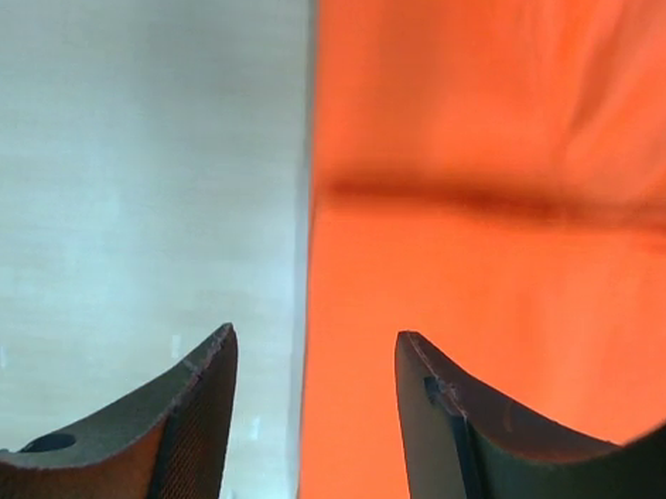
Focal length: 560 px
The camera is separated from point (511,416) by 8.6 cm.
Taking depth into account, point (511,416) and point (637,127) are 17.4 cm apart.
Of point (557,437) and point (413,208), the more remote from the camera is point (413,208).
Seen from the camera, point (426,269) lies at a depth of 23.4 cm.
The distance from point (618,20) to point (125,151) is 19.2 cm.
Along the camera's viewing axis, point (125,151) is 22.2 cm out.
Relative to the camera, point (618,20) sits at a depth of 20.2 cm.
